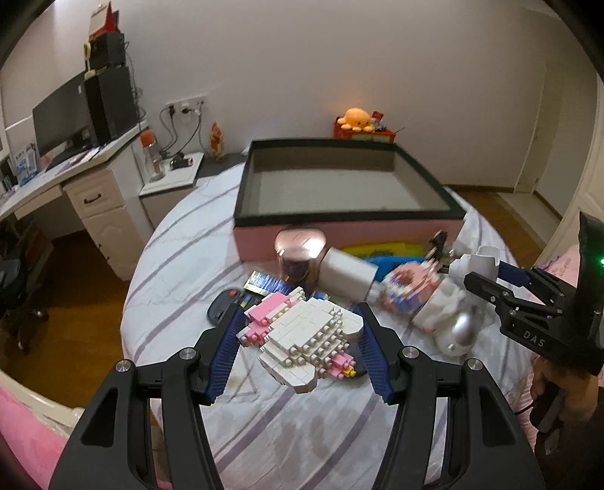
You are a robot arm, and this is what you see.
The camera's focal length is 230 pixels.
Between the spot at pixel <262, 195> and the spot at pixel <130, 241>, the more distant from the lens is the spot at pixel <130, 241>.
Of the spot at pixel <458, 211> and the spot at pixel <253, 207>, the one in front from the camera's view is the spot at pixel <458, 211>.
The depth of the spot at pixel <266, 397> is 14.8 cm.
In camera coordinates, the spot at pixel <336, 157> has a depth of 40.1 cm.
The camera is separated from the spot at pixel <133, 106> by 81.6 cm.
In the real scene, the spot at pixel <266, 397> and the spot at pixel <458, 211> are separated by 28.7 cm, point to point.
